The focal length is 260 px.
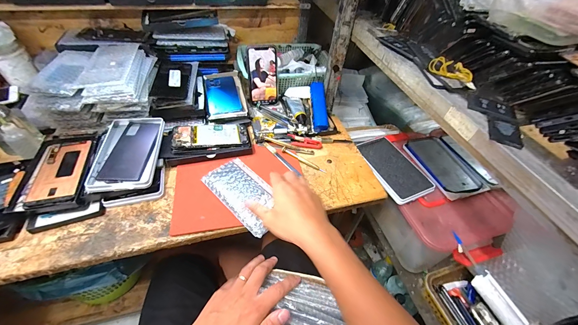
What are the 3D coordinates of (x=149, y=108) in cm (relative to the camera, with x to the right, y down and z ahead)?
(-30.2, -11.7, 55.3)

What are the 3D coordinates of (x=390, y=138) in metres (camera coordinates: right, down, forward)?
(0.275, -0.066, 0.691)

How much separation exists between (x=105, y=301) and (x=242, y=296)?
71.3 centimetres

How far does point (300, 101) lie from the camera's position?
0.699 metres

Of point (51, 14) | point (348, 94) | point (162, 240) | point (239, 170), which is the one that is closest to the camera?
point (162, 240)

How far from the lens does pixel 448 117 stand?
1.171 ft

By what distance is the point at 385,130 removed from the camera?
77.2cm

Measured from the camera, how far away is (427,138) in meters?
0.663

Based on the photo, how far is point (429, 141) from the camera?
0.657 meters

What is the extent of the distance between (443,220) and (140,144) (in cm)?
63.6

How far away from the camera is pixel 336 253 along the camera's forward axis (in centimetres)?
32.3

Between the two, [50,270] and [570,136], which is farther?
[50,270]

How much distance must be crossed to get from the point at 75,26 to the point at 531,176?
93.0 centimetres

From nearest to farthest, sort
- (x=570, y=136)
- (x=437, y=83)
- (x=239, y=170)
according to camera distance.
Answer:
(x=570, y=136)
(x=437, y=83)
(x=239, y=170)

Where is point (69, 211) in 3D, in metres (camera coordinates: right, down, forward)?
(-0.373, 0.083, 0.434)

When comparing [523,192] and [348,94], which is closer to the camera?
[523,192]

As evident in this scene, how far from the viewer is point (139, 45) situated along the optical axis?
601 mm

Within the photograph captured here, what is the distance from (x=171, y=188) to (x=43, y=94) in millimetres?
289

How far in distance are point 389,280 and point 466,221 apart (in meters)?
0.458

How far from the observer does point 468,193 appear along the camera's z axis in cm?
53.9

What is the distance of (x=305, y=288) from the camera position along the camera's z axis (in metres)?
0.401

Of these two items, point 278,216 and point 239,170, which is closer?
point 278,216

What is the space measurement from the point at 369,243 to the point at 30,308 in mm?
1138
